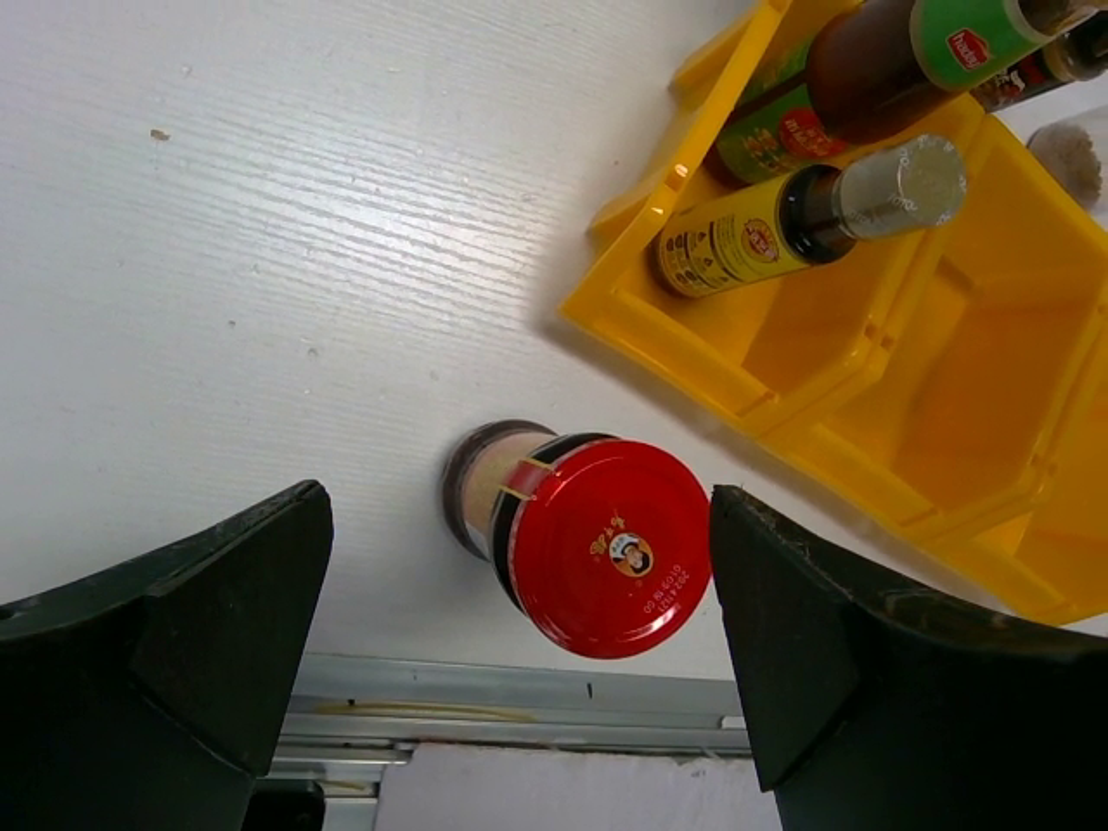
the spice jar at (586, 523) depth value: 0.196 m.
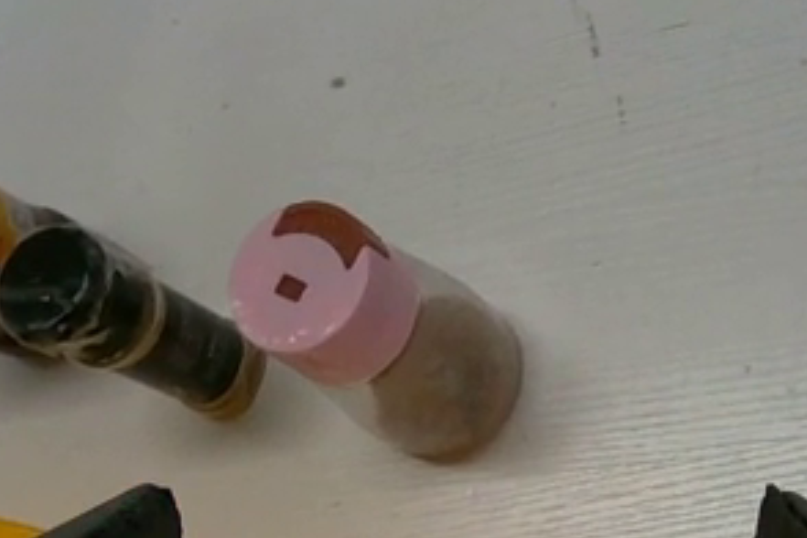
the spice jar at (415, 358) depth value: 0.333 m.
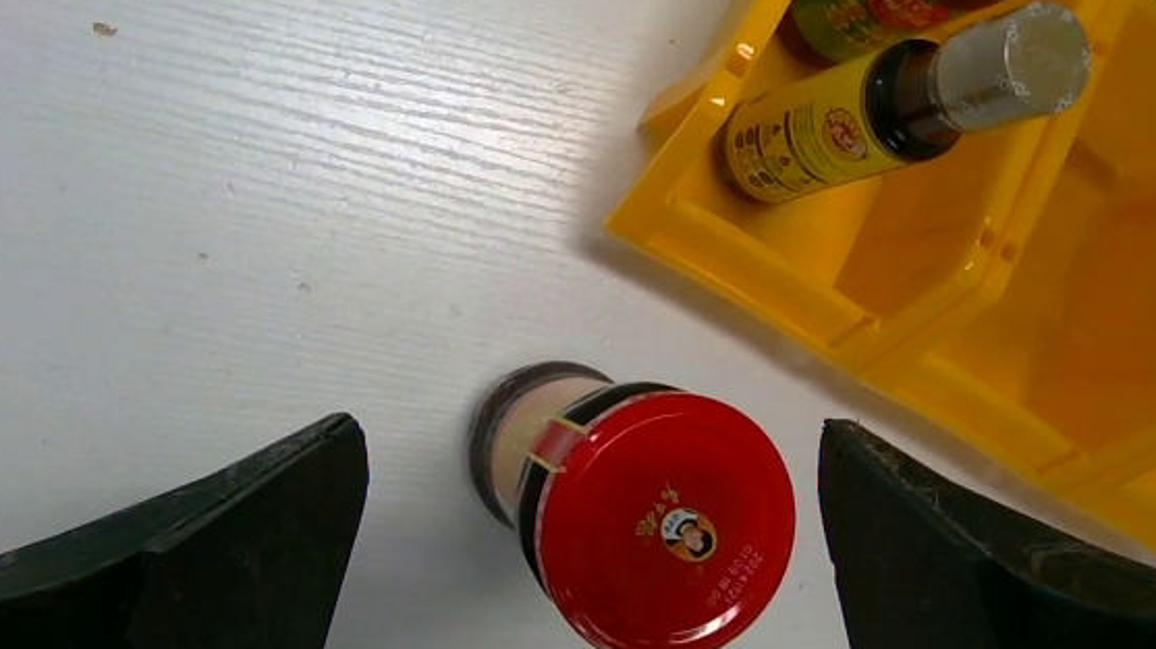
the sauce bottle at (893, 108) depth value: 0.234 m.
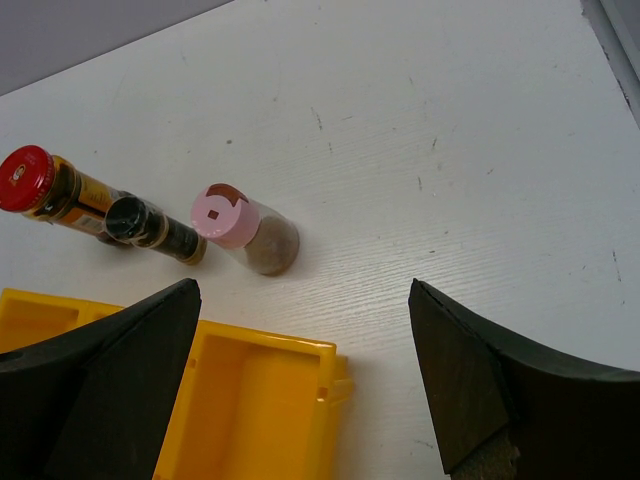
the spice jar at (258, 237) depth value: 0.336 m.
